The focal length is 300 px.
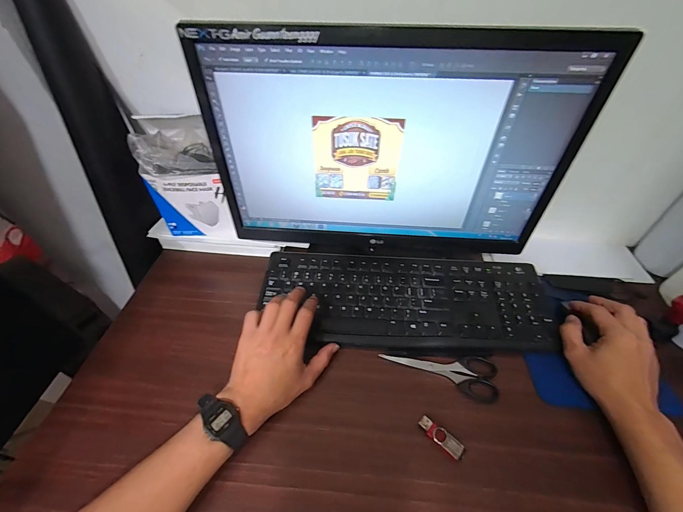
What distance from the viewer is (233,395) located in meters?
0.334

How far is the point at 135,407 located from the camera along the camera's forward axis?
36.7 cm

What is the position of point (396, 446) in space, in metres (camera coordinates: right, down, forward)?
(0.063, 0.220, 0.340)

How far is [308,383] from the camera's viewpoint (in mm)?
372

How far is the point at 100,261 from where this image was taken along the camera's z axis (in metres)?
0.660

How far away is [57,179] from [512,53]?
69.5 cm

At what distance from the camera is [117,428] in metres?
0.354

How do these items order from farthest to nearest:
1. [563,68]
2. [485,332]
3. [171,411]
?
[485,332] → [171,411] → [563,68]

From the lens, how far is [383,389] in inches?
15.72

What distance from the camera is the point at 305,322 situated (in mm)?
376

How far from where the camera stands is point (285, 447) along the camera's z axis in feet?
1.127

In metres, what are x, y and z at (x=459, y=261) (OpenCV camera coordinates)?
(0.197, 0.010, 0.494)

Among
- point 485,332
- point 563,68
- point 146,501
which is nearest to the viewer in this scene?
point 146,501

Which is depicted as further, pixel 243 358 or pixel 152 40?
pixel 152 40

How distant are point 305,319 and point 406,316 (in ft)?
0.498

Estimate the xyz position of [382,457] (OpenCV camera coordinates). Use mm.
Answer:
(47, 230, 338)

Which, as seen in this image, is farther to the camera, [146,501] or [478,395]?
[478,395]

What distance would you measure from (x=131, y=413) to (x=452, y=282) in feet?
1.550

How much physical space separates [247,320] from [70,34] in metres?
0.435

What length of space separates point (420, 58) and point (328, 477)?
1.499 ft

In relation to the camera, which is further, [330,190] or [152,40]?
[152,40]

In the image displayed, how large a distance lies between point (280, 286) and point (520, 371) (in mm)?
361

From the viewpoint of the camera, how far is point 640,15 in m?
0.437
